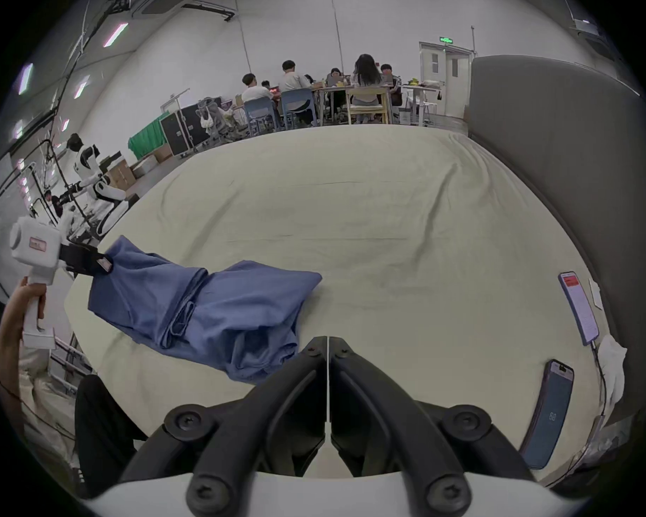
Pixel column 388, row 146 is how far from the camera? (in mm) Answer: Approx. 689 mm
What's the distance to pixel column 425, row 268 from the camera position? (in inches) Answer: Approx. 11.6 in
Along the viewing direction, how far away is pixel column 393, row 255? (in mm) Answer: Approx. 321 mm
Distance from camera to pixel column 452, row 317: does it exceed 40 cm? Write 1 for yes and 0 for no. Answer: 0
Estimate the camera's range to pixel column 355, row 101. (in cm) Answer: Approx. 221.3 cm
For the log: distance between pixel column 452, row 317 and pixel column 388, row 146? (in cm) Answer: Approx. 70.1 cm
